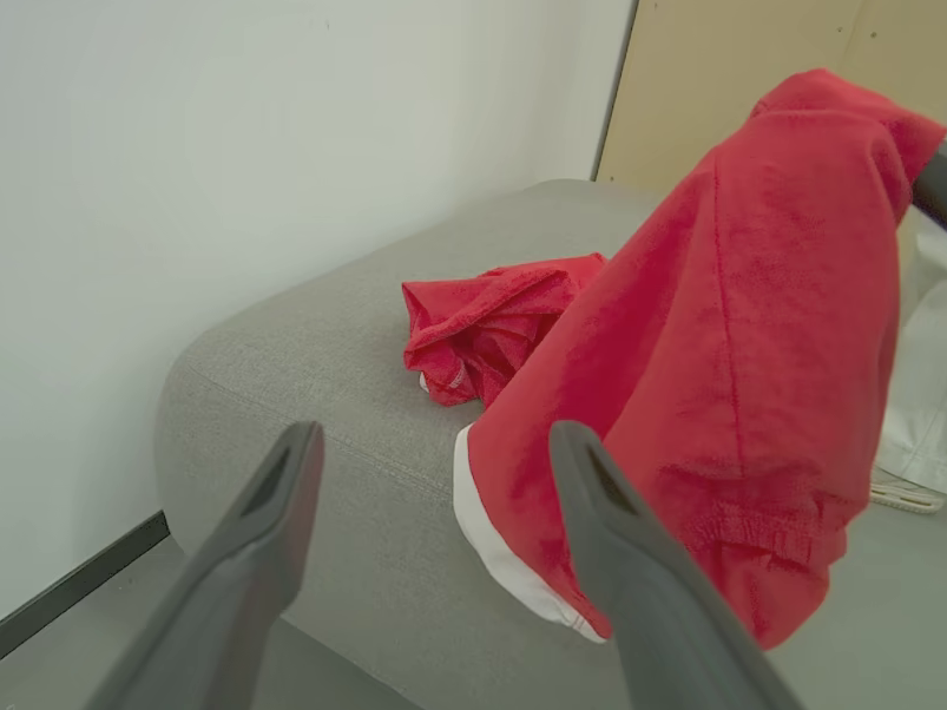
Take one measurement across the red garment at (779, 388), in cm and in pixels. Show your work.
True size ≈ 12.4 cm
Endpoints: (618, 254), (870, 464)
Apparent size = √((870 − 618)² + (464 − 254)²) = 328 px
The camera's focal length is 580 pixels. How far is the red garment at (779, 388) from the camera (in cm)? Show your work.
Distance = focal length × true size ÷ apparent size = 580 × 12.4 ÷ 328 = 21.9 cm
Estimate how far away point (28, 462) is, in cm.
54.5
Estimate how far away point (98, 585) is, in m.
0.664
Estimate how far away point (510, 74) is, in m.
1.143
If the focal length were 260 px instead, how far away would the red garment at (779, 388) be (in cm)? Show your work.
Distance = focal length × true size ÷ apparent size = 260 × 12.4 ÷ 328 = 9.8 cm
